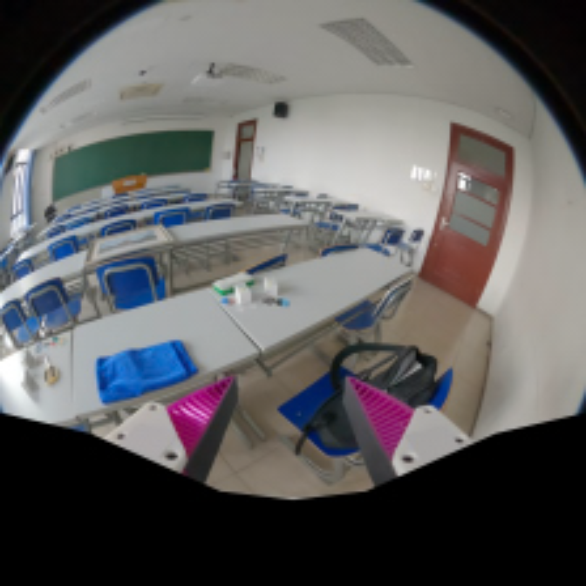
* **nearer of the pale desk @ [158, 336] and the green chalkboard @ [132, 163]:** the pale desk
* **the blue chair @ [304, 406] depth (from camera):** 0.87 metres
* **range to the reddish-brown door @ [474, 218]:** 2.68 metres
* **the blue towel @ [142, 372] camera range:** 0.47 metres
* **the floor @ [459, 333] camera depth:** 2.33 metres
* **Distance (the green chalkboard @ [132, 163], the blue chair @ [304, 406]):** 7.38 metres
